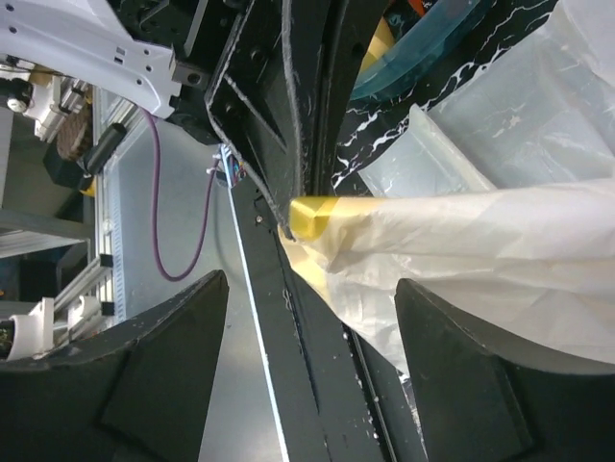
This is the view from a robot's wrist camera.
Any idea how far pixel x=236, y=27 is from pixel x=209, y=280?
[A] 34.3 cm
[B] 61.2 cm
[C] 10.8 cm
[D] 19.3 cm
C
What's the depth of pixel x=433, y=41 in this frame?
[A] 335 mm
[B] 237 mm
A
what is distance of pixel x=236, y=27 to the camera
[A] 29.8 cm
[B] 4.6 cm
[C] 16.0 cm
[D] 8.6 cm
C
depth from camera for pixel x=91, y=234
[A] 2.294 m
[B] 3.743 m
A
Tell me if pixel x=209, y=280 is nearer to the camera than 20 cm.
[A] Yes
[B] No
A
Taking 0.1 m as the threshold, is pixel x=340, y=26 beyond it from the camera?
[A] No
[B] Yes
B
